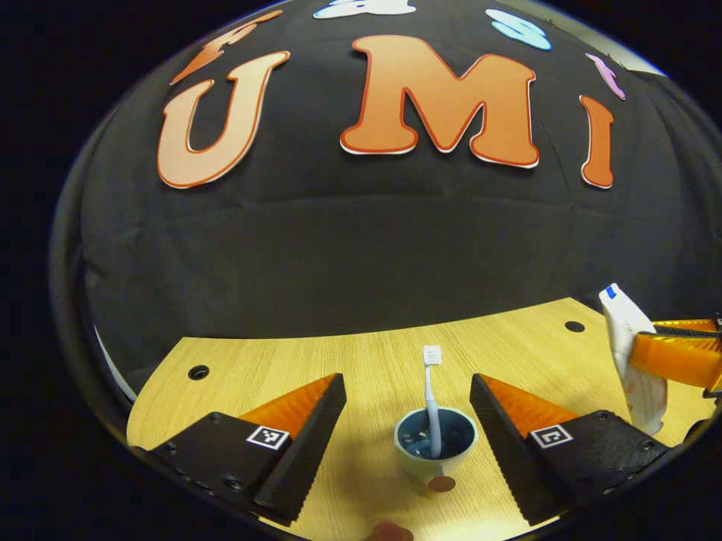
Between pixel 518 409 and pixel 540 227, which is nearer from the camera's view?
pixel 518 409

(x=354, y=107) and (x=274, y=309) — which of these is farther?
(x=274, y=309)

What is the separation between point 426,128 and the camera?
1.102ft

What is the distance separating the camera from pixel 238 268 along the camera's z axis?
429 mm

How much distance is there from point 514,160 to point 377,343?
50.3cm

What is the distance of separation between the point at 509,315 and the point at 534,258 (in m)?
0.166

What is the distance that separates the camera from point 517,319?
46.1 centimetres

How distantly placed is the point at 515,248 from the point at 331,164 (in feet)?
1.339

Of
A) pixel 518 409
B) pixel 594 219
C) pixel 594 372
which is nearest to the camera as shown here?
pixel 518 409

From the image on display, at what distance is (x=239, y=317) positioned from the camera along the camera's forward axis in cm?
47.6

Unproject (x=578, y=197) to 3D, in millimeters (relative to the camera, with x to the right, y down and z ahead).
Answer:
(516, -215, 380)

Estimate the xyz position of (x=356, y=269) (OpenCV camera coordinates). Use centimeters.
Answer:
(-0.8, -0.2, 43.6)

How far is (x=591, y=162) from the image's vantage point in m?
0.330

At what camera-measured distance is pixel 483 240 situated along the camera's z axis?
16.50 inches

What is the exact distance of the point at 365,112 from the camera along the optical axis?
1.069 ft

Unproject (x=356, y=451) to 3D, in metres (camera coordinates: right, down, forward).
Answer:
(-0.023, 0.277, 0.238)

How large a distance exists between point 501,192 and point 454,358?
374 millimetres

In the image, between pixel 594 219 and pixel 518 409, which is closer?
pixel 518 409

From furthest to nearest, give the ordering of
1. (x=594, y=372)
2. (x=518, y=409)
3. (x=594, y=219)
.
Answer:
1. (x=594, y=219)
2. (x=594, y=372)
3. (x=518, y=409)

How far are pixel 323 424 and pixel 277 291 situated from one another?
1.249ft

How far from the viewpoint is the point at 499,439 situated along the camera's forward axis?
71 mm

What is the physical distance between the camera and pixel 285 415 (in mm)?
95

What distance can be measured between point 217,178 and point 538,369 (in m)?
0.700
